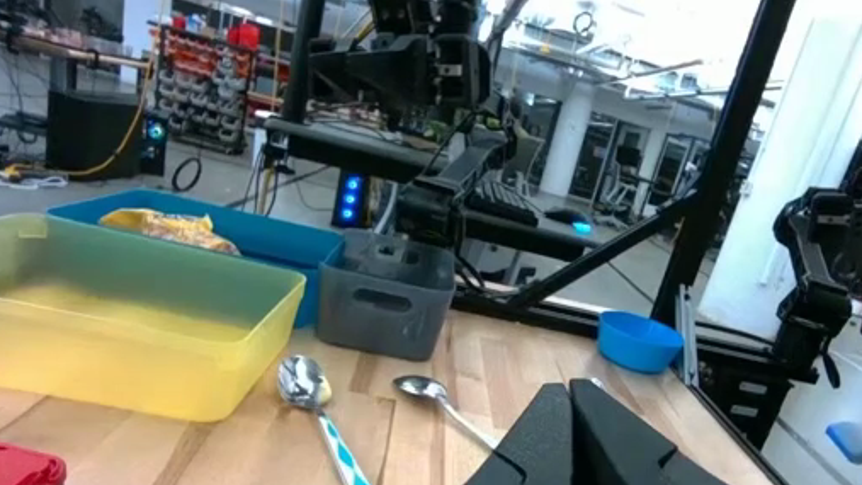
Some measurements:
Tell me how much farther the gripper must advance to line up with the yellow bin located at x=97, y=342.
approximately 229 millimetres

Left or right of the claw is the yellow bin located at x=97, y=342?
left

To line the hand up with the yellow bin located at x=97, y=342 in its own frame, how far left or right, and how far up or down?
left: 282 millimetres / down: 87 millimetres

